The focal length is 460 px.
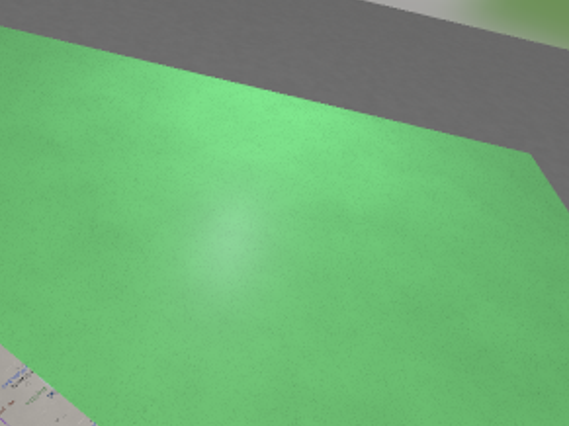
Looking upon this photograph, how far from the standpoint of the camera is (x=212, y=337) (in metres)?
0.291

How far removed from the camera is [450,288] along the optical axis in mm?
404

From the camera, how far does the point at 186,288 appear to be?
31.8cm

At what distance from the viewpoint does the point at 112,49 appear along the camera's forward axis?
91.75 inches

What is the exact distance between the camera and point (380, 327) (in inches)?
13.58

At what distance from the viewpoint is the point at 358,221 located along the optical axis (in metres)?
0.443

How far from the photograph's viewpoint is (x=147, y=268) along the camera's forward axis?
321 millimetres
